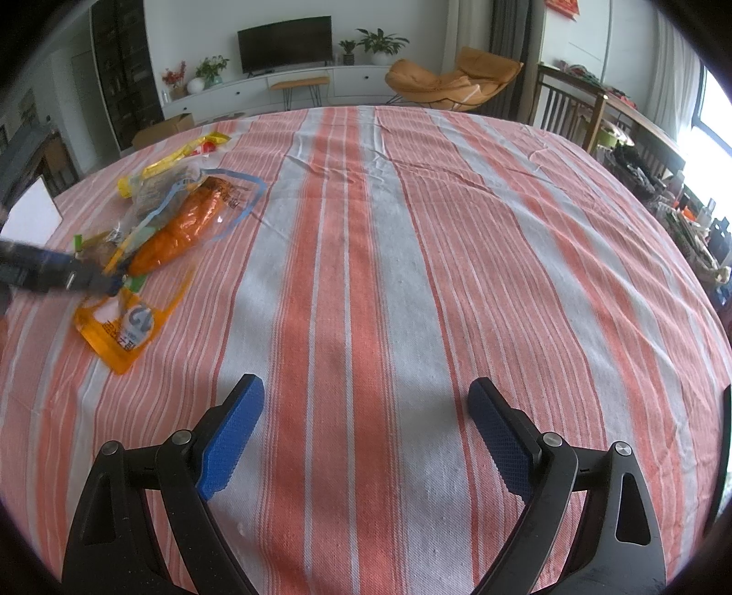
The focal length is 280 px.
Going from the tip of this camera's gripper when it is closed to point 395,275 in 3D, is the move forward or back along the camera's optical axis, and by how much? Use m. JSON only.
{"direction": "forward", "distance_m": 0.035}

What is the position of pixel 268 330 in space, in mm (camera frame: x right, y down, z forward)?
(-49, 12, 142)

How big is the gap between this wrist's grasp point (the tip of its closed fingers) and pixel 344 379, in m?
0.01

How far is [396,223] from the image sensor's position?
19.4 cm

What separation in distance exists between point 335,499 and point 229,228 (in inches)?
7.50

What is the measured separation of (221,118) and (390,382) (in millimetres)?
2805

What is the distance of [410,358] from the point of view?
0.437ft

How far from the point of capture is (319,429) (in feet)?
0.37

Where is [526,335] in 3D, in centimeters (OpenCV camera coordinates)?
(9.2, 1.6, 14.0)

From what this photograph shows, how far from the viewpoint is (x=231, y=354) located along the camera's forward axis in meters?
0.13

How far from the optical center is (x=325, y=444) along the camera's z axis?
10.9 centimetres

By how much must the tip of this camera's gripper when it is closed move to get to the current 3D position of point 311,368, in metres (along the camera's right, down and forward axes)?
(-0.025, -0.007, 0.001)

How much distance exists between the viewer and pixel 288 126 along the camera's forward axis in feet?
1.09

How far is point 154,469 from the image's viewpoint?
0.180 ft

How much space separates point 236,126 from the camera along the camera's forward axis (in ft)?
1.15

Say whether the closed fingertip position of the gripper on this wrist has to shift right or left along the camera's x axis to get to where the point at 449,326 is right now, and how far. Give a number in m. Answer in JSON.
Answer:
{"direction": "right", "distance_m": 0.045}

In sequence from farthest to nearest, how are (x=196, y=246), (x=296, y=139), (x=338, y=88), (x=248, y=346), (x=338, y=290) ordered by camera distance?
(x=338, y=88)
(x=296, y=139)
(x=196, y=246)
(x=338, y=290)
(x=248, y=346)

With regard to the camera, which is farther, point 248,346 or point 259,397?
point 248,346

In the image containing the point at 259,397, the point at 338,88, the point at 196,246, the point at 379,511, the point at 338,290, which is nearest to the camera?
the point at 379,511

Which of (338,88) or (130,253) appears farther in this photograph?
(338,88)

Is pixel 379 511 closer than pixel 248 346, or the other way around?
pixel 379 511

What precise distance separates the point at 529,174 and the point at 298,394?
329 millimetres

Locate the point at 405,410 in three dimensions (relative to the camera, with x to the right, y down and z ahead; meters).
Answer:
(0.019, 0.046, 0.118)

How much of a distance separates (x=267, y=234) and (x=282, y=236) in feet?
0.04

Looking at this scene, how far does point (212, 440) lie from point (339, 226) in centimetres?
15.7

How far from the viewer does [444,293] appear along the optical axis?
15.7 cm

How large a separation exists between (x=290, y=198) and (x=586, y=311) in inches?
9.42
